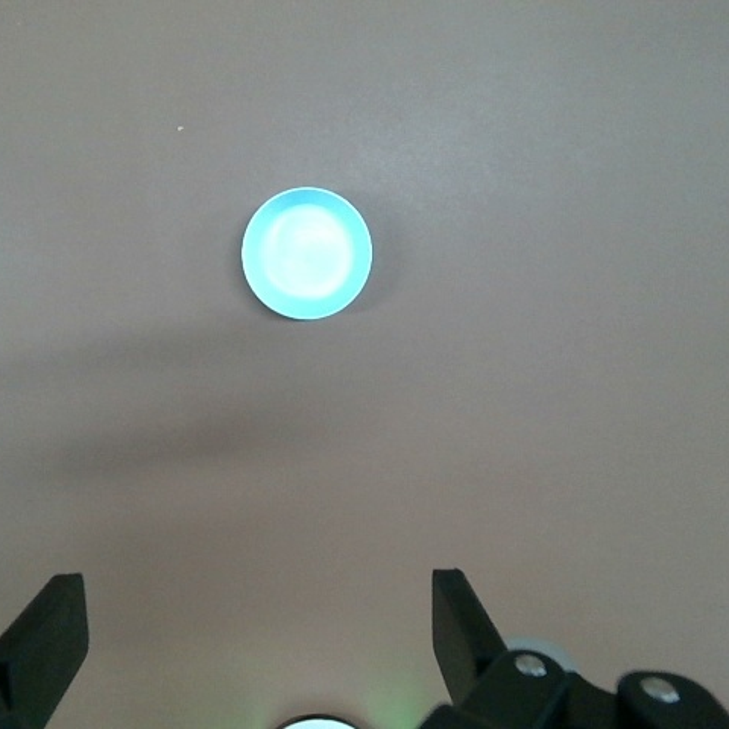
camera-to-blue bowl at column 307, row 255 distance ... 0.580 m.
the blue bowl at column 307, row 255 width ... 0.126 m.
